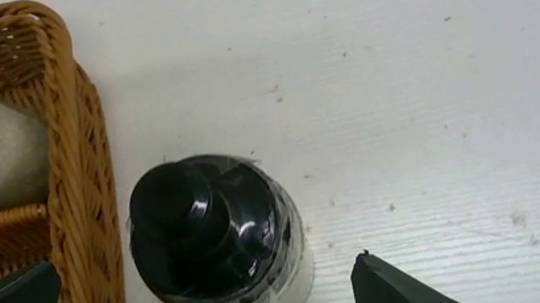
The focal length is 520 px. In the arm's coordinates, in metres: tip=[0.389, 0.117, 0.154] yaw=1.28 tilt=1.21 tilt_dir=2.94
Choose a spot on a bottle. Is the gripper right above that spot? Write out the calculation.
Bottle: pixel (220, 250)
Where the gripper would land: (222, 283)
Error right in the image ≈ 0.001 m
Error up in the image ≈ 0.010 m
Image right, in the arm's axes = (cos(yaw), sin(yaw)) = (cos(1.28), sin(1.28)) = (0.287, 0.958)
Image up, in the arm's axes = (-sin(yaw), cos(yaw)) = (-0.958, 0.287)
Move = error right · image right + error up · image up = 0.001 · (0.287, 0.958) + 0.010 · (-0.958, 0.287) = (-0.009, 0.004) m
Target = tip + move = (0.389, 0.117) + (-0.009, 0.004) = (0.380, 0.121) m
Distance to move = √((-0.009)² + 0.004²) = 0.010 m
Lined up (within 0.02 m)? 0.010 < 0.02, so yes
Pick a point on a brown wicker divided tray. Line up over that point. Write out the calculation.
Brown wicker divided tray: pixel (9, 50)
Where the gripper would land: (222, 283)
Error right in the image ≈ -0.146 m
Error up in the image ≈ 0.160 m
Image right, in the arm's axes = (cos(yaw), sin(yaw)) = (cos(1.28), sin(1.28)) = (0.287, 0.958)
Image up, in the arm's axes = (-sin(yaw), cos(yaw)) = (-0.958, 0.287)
Move = error right · image right + error up · image up = -0.146 · (0.287, 0.958) + 0.160 · (-0.958, 0.287) = (-0.195, -0.094) m
Target = tip + move = (0.389, 0.117) + (-0.195, -0.094) = (0.194, 0.023) m
Distance to move = √((-0.195)² + (-0.094)²) = 0.216 m
Already lined up (within 0.02 m)? 0.216 ≥ 0.02, so no
